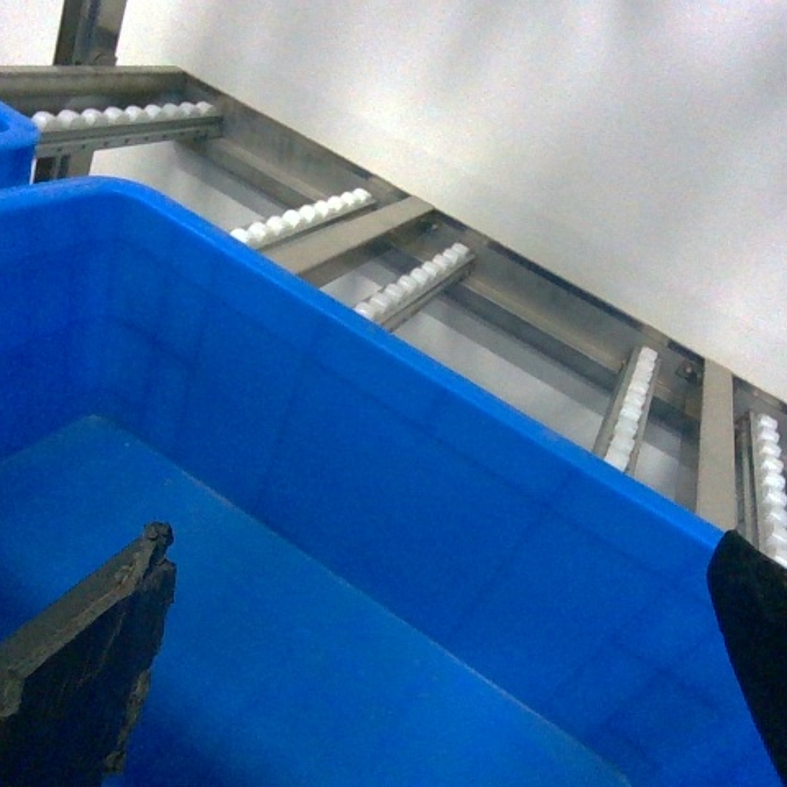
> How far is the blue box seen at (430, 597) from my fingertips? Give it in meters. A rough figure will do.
About 0.28 m straight-line.
